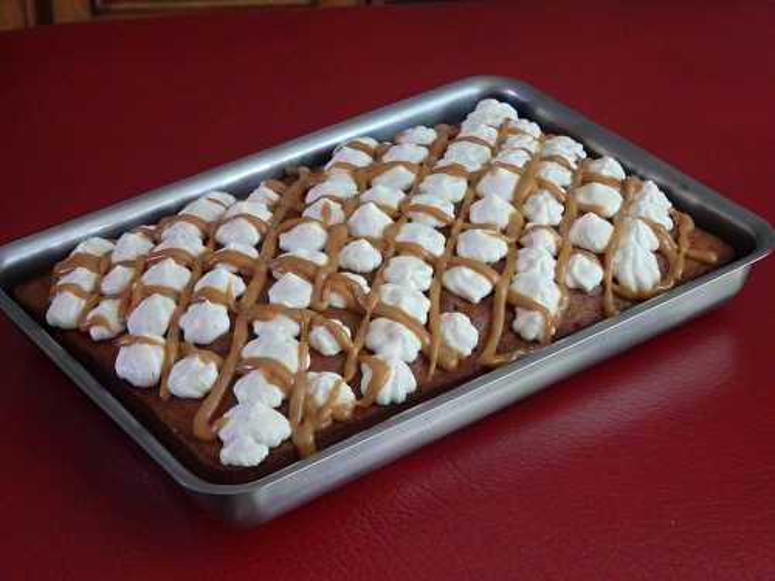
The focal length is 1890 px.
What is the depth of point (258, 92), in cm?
134.2
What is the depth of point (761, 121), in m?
1.301
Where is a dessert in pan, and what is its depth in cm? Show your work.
Position in the image: (363, 285)
Endpoints: (78, 354), (685, 217)
Size in the image = √((685 - 78)² + (354 - 217)²) = 622 px
Actual size ≈ 33.8 cm
Distance from the camera = focal length × actual size / size in the image = 1890 × 33.8 / 622 = 102.7 cm
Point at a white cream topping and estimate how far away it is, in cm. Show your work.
Position in the image: (251, 434)
Endpoints: (220, 457), (278, 412)
Size in the image = √((278 - 220)² + (457 - 412)²) = 73 px
Actual size ≈ 3.6 cm
Distance from the camera = focal length × actual size / size in the image = 1890 × 3.6 / 73 = 93.2 cm
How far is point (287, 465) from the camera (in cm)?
94.4
